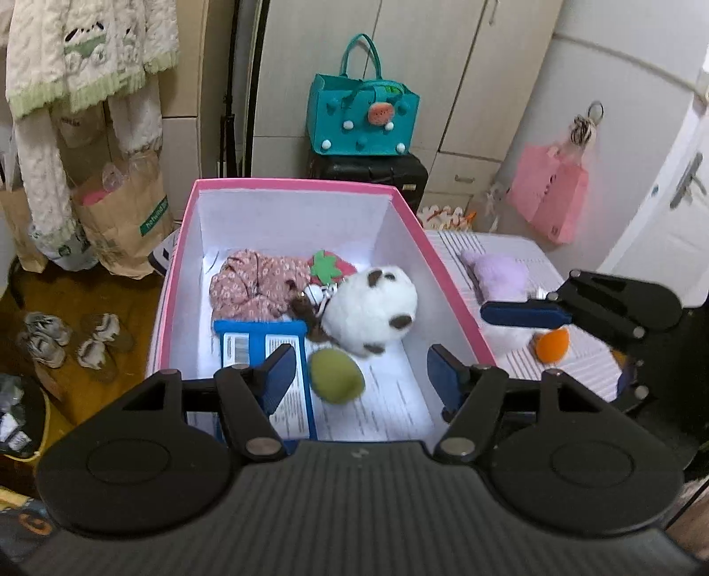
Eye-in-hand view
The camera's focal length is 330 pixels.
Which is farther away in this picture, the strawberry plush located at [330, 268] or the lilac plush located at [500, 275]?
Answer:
lilac plush
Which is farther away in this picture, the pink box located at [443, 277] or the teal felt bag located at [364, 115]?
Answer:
teal felt bag
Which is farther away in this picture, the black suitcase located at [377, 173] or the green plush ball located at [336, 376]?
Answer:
black suitcase
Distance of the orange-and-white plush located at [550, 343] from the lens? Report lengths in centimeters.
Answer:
33
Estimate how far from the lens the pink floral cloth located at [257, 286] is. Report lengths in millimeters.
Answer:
300
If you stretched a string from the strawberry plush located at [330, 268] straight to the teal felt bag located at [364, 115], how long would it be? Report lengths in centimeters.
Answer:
65
